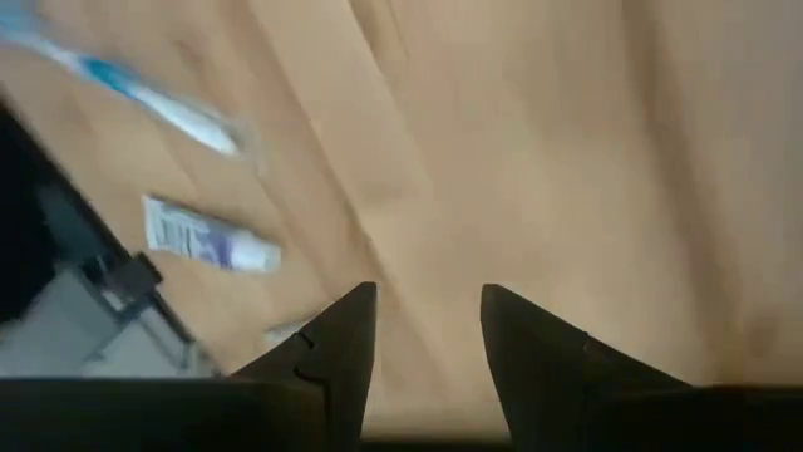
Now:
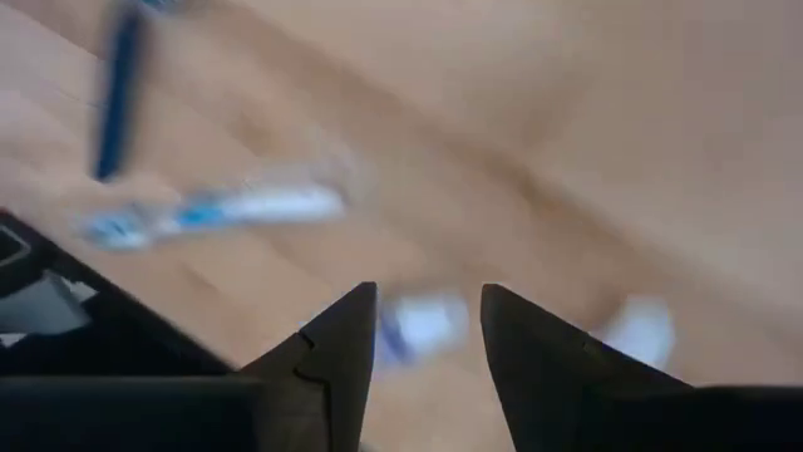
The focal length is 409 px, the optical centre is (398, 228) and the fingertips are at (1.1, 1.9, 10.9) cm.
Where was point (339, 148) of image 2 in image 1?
[250, 119]
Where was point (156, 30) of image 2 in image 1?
out of view
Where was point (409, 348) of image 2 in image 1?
[235, 263]
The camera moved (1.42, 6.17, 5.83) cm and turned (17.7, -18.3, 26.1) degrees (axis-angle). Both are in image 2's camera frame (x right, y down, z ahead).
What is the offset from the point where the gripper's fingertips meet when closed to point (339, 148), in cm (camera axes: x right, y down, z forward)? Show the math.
Match in image 1: (250, 119)
Lens distortion: small
Without the rotation = (250, 119) rotated by (-17.7, 18.3, -26.1) degrees = (382, 289)
Disparity in y = 289 - 148 = 141 px
Pixels from centre = 289 - 228 = 61 px
Depth = (focal length * move down - pixels from centre * move ahead) / disparity = (409 * 6.17 - 61 * 5.83) / 141 = (2523.53 - 355.63) / 141 = 2167.9 / 141 = 15.4 cm
Right of the camera = (x - centre x) * depth / focal length = (339 - 398) * 15.4 / 409 = -2.2 cm
Down from the camera = (y - centre y) * depth / focal length = (148 - 228) * 15.4 / 409 = -3.0 cm
Offset = (right, down, depth) - fingertips = (-2.2, -3.0, 15.4) - (1.1, 1.9, 10.9) = (-3.3, -4.9, 4.5) cm
Would closing now pinch that exact spot? no
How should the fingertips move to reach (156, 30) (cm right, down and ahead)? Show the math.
Match in image 1: out of view, so can't triangulate
Depth by eye ≈ 16.5 cm
Right of the camera ≈ -9.9 cm
Down from the camera ≈ -8.1 cm
Offset = (right, down, depth) - fingertips = (-9.9, -8.1, 16.5) - (1.1, 1.9, 10.9) = (-11.0, -10.0, 5.6) cm
Would closing now pinch that exact spot? no
